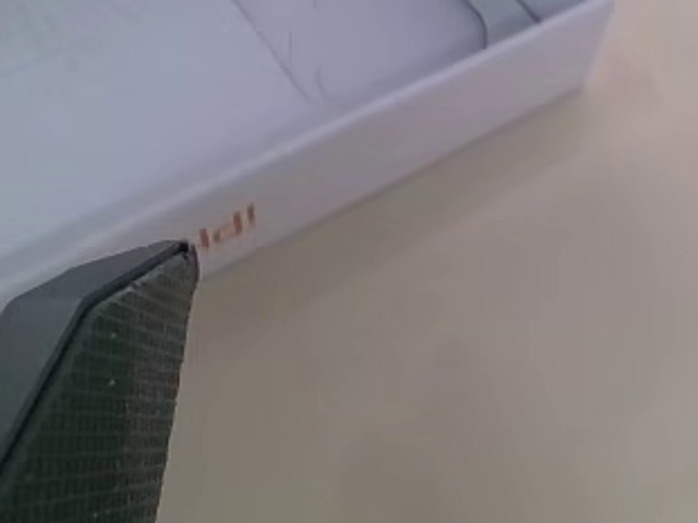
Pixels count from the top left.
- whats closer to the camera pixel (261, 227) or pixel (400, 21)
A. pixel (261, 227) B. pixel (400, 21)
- A.
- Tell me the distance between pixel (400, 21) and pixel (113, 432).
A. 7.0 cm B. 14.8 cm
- B.
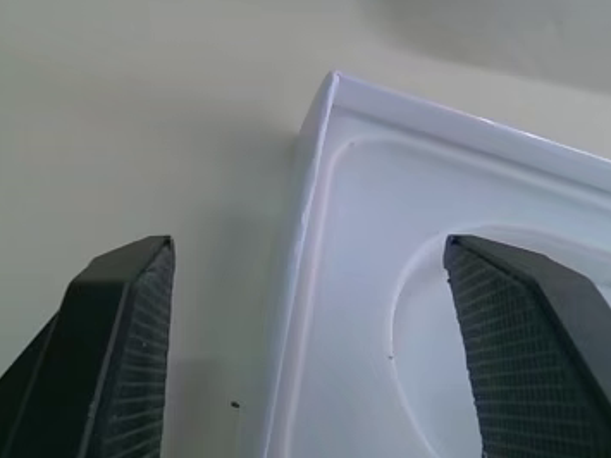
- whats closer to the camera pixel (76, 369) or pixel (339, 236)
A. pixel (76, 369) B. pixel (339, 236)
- A.
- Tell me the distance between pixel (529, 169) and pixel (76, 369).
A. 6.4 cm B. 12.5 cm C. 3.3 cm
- B.
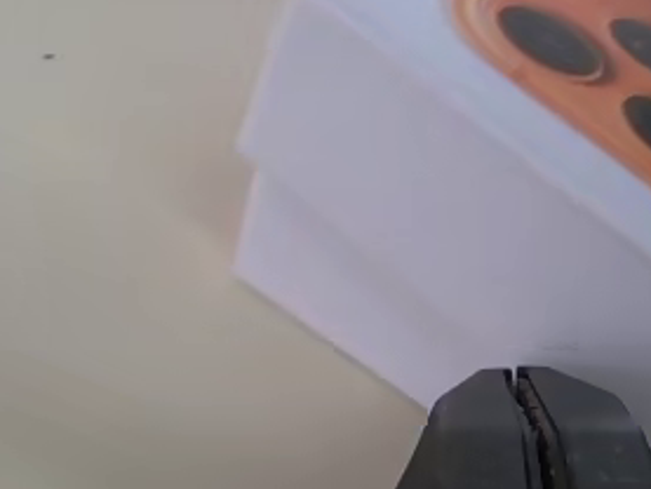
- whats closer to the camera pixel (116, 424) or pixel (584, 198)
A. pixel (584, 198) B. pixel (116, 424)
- A.
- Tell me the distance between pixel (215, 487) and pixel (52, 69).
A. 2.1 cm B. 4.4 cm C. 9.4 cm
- C.
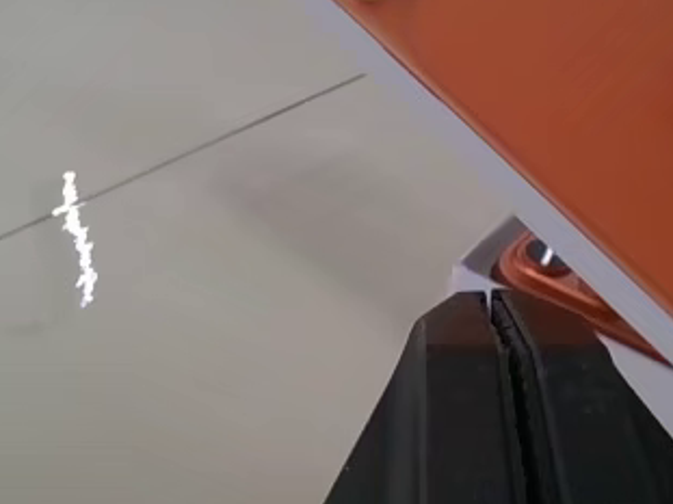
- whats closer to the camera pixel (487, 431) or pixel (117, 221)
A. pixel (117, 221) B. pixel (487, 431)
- B.
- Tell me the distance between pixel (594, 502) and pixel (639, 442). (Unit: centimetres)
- 0.8 cm
